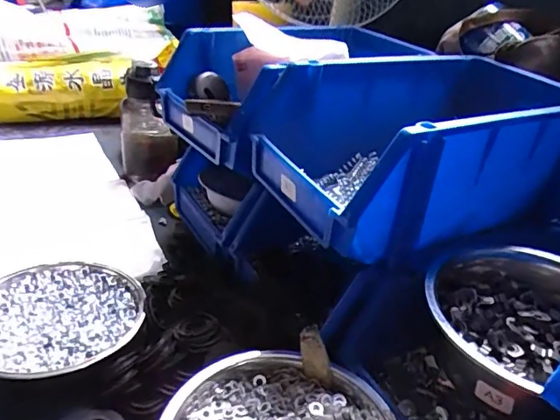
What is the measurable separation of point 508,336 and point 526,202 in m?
0.163

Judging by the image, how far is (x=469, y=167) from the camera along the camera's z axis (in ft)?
1.474

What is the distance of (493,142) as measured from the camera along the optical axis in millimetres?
448

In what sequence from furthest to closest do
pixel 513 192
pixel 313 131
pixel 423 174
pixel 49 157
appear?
pixel 49 157
pixel 313 131
pixel 513 192
pixel 423 174

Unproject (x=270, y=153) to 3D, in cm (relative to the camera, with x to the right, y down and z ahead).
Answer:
(-0.9, -6.0, 52.1)

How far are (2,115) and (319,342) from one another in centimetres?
92.7

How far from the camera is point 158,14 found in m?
1.416

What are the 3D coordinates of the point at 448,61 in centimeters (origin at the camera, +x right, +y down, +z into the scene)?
(21.7, -19.1, 61.9)

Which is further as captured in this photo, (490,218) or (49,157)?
(49,157)

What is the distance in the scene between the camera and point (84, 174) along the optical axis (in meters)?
1.062

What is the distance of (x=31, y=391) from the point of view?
0.485m

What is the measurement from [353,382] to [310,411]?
0.162 feet

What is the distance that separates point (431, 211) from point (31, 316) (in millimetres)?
415

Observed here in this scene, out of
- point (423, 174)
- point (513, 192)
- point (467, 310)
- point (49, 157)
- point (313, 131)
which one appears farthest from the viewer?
point (49, 157)

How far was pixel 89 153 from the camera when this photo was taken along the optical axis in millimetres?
1040

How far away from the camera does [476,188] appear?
0.477 metres

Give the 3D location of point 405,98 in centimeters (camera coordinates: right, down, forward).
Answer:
(16.3, -14.4, 62.7)

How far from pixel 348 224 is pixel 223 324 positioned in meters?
0.188

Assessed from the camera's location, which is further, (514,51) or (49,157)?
(49,157)

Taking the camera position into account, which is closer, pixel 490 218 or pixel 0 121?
pixel 490 218

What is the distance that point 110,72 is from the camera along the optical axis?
110.7 cm

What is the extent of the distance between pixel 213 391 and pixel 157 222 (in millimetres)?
419

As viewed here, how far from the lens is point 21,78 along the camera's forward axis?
42.12 inches
